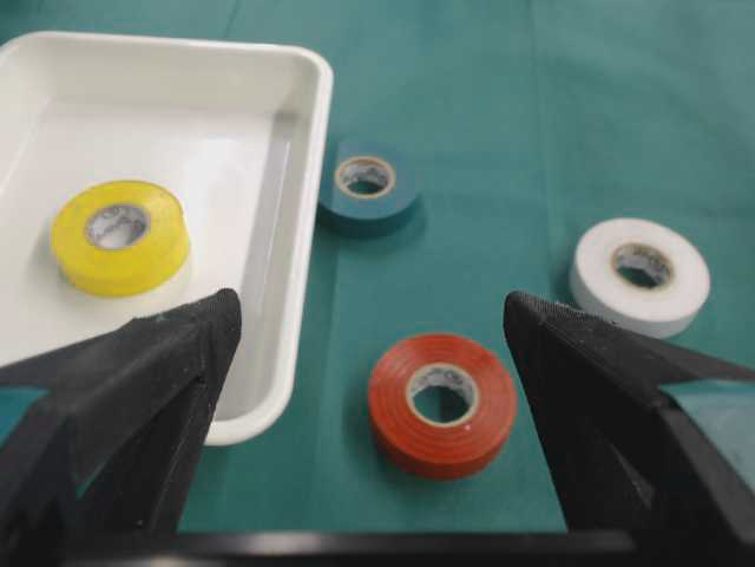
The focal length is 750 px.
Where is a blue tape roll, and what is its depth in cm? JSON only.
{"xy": [355, 213], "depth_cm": 44.9}
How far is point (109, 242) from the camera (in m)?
0.44
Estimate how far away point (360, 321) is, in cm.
42.2
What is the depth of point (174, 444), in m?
0.14
